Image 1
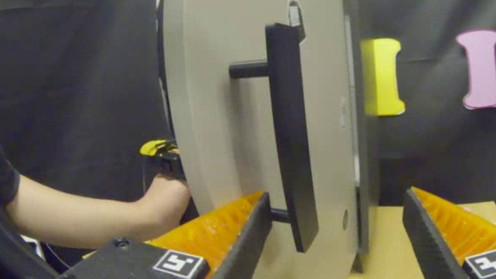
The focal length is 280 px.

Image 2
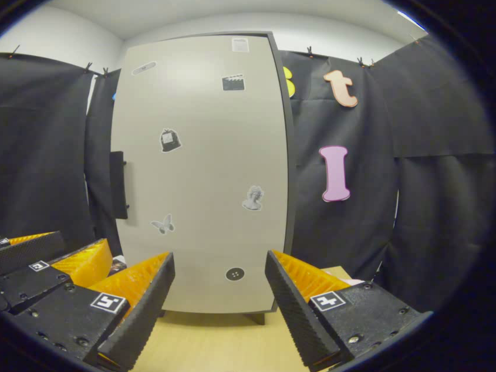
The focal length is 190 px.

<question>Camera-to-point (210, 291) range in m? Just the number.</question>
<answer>0.366</answer>
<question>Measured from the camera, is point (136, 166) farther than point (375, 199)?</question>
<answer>no</answer>
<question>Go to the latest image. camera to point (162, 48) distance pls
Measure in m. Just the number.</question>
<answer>0.314</answer>
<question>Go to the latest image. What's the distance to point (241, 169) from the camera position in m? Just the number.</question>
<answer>0.358</answer>
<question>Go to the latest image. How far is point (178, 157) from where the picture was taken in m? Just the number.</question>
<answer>0.340</answer>
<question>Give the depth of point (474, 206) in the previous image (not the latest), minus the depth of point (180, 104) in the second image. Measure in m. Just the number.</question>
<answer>0.293</answer>
